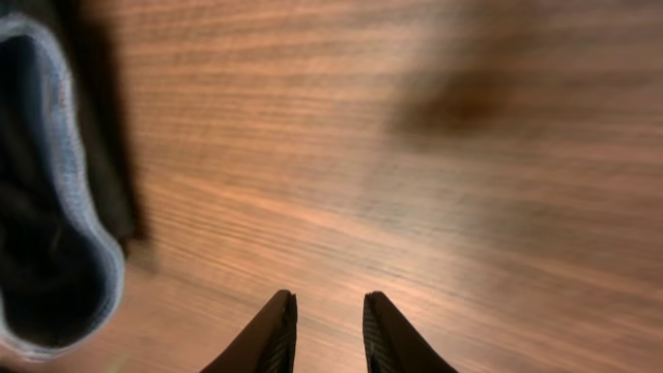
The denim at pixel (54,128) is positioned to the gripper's left.
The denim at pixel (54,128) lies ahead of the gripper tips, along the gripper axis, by 0.088 meters.
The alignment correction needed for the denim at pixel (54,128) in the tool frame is 0.135 meters left and 0.028 meters up.
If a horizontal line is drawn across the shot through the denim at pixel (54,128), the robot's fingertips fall below it.
